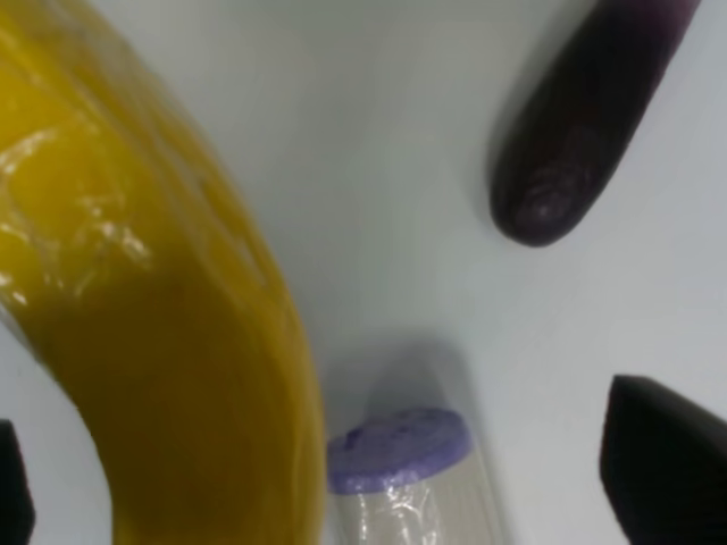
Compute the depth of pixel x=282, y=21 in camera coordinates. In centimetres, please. 29.3
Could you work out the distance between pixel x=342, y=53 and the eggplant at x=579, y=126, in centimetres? 10.2
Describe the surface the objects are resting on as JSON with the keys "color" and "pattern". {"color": "white", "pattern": "plain"}
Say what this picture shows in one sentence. A close-up view from a gripper shows a shiny yellow banana, a dark purple eggplant and a clear object with a purple top on a plain white surface, with dark gripper fingers at the edges.
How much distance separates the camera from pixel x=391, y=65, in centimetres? 29.5
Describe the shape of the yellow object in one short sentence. It is long and curved, like a thick arc.
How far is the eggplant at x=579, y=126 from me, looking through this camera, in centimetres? 27.5
